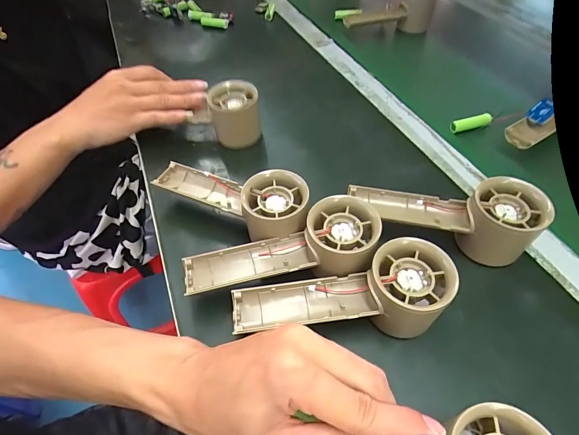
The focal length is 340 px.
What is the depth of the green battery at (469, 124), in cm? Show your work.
Edge pixels: (450, 128), (493, 117)
True size ≈ 5.5 cm
Size in pixels = √((493 - 450)² + (128 - 117)²) = 44 px
Distance from the camera = focal length · true size / size in pixels = 340 · 5.5 / 44 = 42.5 cm
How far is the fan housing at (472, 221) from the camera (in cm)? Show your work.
Edge pixels: (348, 188), (554, 215)
True size ≈ 18.1 cm
Size in pixels = √((554 - 348)² + (215 - 188)²) = 208 px
Distance from the camera = focal length · true size / size in pixels = 340 · 18.1 / 208 = 29.6 cm
